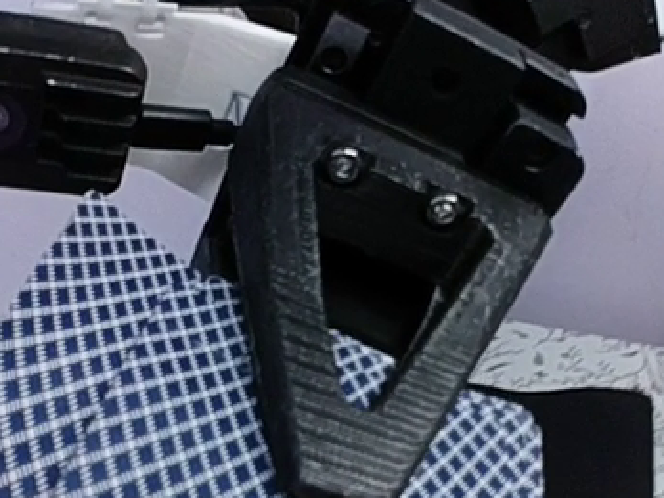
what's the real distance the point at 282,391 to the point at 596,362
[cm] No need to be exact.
64 cm

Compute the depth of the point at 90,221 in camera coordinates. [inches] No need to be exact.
4 in

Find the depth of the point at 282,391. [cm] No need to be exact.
9 cm

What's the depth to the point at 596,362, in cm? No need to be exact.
65 cm

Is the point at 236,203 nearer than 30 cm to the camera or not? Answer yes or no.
yes

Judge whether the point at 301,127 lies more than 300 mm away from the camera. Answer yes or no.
no

